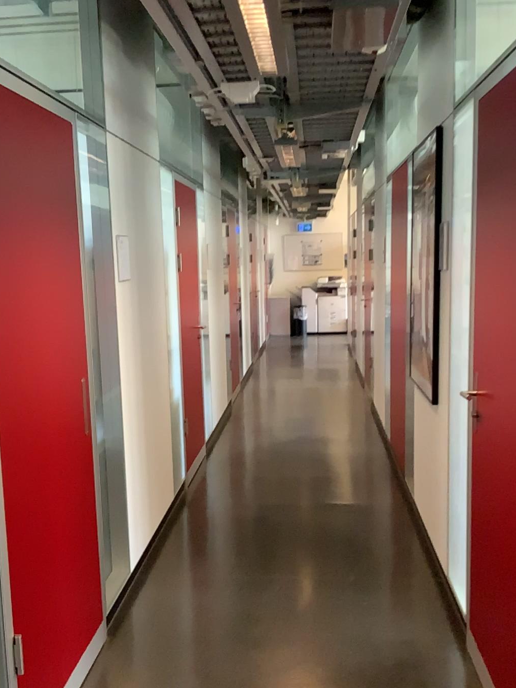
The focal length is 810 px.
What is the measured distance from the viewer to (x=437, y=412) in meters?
3.95

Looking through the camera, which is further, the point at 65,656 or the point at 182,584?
the point at 182,584

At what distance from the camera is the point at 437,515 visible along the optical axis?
4.09 m

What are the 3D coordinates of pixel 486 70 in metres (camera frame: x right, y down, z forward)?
(0.76, -0.90, 2.76)

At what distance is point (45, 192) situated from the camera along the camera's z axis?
2799mm

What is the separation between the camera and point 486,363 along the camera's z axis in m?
2.76

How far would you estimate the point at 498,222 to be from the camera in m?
2.65

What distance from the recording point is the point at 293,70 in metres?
3.30

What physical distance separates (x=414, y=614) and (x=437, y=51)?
2667mm

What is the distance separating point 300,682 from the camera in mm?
2965

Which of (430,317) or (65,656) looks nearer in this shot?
(65,656)

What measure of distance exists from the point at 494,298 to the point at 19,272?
5.02 ft

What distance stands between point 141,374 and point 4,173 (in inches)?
74.7

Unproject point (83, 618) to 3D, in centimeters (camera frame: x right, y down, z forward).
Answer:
(-67, 105, 303)

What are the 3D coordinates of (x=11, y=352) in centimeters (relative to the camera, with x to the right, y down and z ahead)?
(-76, 2, 245)

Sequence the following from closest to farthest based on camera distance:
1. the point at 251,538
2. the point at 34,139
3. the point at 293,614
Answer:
the point at 34,139, the point at 293,614, the point at 251,538

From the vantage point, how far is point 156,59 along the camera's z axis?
4.53 meters

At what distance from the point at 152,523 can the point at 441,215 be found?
227 centimetres

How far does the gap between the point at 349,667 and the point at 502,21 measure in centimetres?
281

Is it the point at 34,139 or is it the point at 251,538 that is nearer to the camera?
the point at 34,139

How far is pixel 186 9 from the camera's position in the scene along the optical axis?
2439mm

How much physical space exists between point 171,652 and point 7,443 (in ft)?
4.41

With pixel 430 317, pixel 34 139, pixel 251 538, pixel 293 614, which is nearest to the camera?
pixel 34 139
